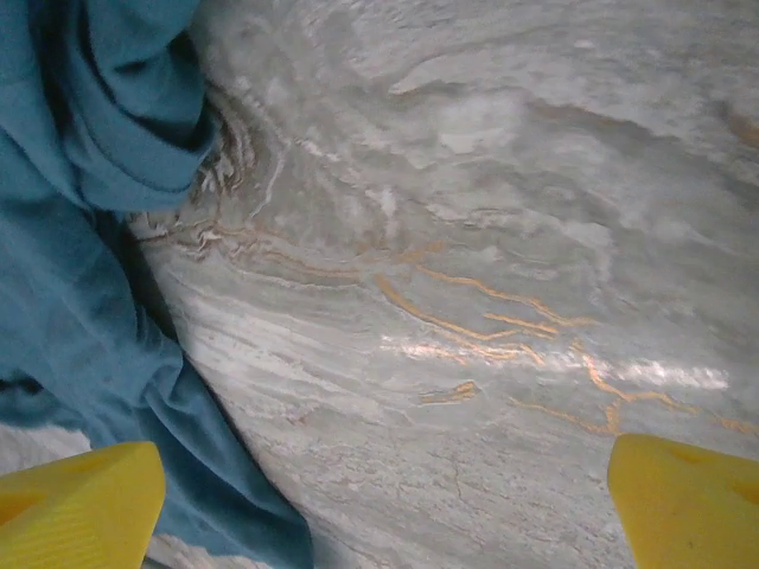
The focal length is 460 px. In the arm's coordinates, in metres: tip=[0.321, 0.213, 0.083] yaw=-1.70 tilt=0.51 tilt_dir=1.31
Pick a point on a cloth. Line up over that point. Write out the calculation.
Cloth: at (107, 130)
Going straight down, the gripper lands at: (485, 326)
Gap right in the picture ≈ -0.114 m
Gap up in the picture ≈ 0.062 m
Picture right, in the arm's axes = (cos(yaw), sin(yaw)) = (cos(-1.70), sin(-1.70)) = (-0.129, -0.992)
Picture up, in the arm's axes = (-sin(yaw), cos(yaw)) = (0.992, -0.129)
Move = gap right × picture right + gap up × picture up = -0.114 × (-0.129, -0.992) + 0.062 × (0.992, -0.129) = (0.076, 0.105) m
New position = tip + move = (0.321, 0.213) + (0.076, 0.105) = (0.397, 0.318) m
Distance to move = √(0.076² + 0.105²) = 0.130 m
Lined up before the move (within 0.02 m)? 0.130 ≥ 0.02, so no
